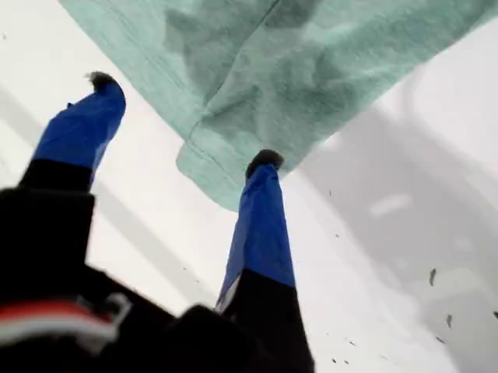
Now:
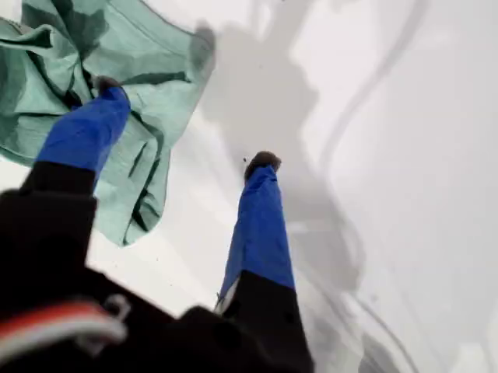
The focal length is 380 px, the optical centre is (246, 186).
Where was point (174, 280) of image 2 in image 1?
[341, 238]
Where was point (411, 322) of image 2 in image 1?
out of view
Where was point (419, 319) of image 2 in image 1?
out of view
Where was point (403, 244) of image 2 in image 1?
out of view
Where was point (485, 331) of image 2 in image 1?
out of view
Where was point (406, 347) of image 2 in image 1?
out of view
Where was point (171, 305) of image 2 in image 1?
[316, 269]
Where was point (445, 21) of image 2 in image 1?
out of view
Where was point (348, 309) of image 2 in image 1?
out of view
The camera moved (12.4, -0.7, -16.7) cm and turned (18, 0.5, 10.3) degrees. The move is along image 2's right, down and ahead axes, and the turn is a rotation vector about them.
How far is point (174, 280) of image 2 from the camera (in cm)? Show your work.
Match in image 1: (341, 238)
Lens distortion: small
Without the rotation = (341, 238) rotated by (-18, -0.5, -10.3) degrees = (366, 348)
Disparity in x = 366 − 174 = 192 px
Pixels from centre = 366 − 246 = 120 px
Depth = (focal length × move right − pixels from centre × move ahead) ÷ disparity = (380 × 12.4 − 120 × (-16.7)) ÷ 192 = (4712 − (-2004)) ÷ 192 = 6716 ÷ 192 = 35.0 cm
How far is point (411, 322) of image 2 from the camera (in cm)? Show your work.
Match in image 1: out of view, so can't triangulate
Depth by eye ≈ 28.5 cm
